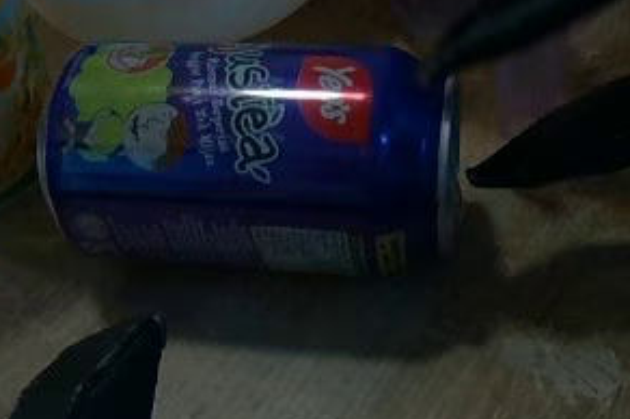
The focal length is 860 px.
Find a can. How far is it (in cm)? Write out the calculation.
Pixel: (277, 156)
Opposite edges: (39, 151), (455, 164)
Apparent size = √((455 - 39)² + (164 - 151)²) = 416 px
Real size ≈ 11.6 cm
Distance from the camera = focal length × real size / apparent size = 860 × 11.6 / 416 = 24.0 cm
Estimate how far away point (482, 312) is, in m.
0.255
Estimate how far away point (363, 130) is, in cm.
22.4
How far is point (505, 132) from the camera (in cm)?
30.2
